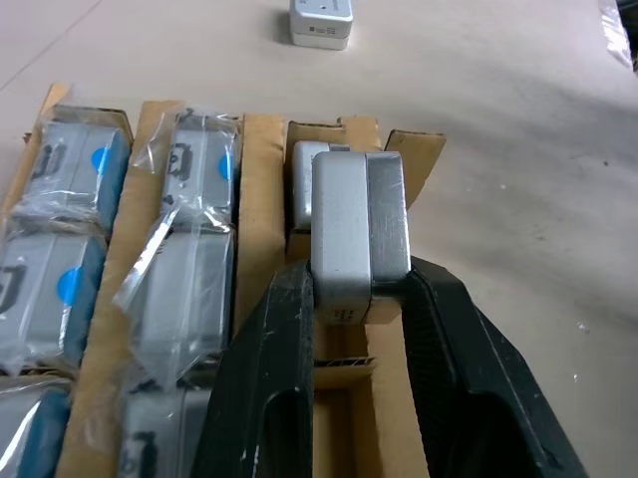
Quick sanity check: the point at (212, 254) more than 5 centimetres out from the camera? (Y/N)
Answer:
Y
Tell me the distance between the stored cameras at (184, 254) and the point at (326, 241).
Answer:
approx. 4.9 centimetres
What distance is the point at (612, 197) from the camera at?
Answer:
approx. 23.3 centimetres
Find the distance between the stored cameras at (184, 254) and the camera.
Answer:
approx. 11.7 centimetres
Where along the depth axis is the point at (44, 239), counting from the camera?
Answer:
approx. 11.7 centimetres
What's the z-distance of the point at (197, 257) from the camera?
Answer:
approx. 11.7 centimetres
